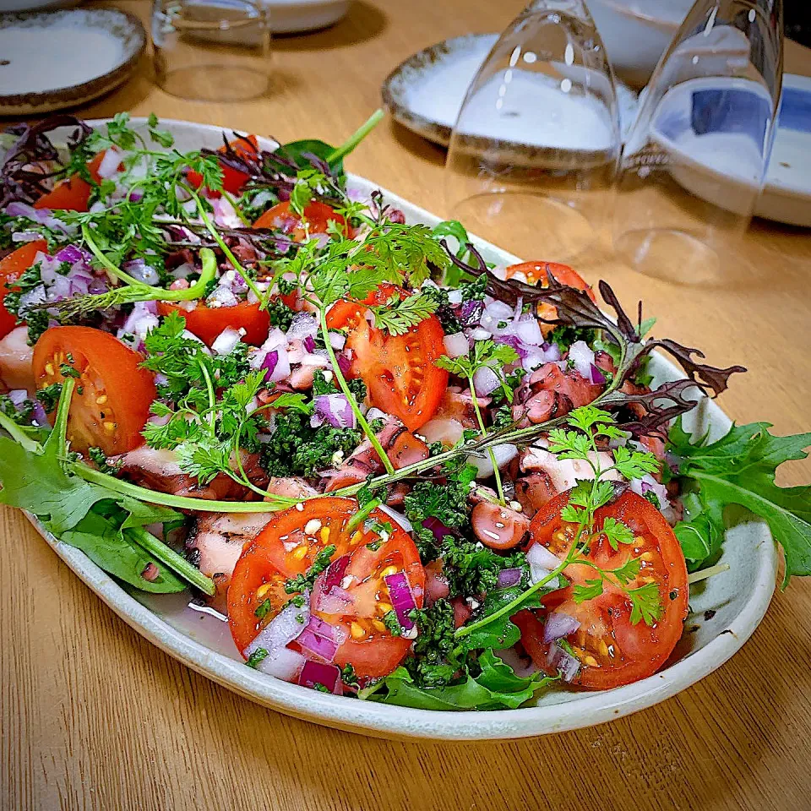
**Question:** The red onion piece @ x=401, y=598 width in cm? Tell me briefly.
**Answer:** Something like 0.6 centimeters.

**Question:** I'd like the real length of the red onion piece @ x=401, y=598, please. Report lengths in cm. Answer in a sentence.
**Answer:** It's 1.7 centimeters long.

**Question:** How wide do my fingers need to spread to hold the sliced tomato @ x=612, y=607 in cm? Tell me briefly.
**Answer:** Looks like 4.9 centimeters.

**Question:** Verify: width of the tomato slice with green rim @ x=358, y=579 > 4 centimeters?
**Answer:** yes

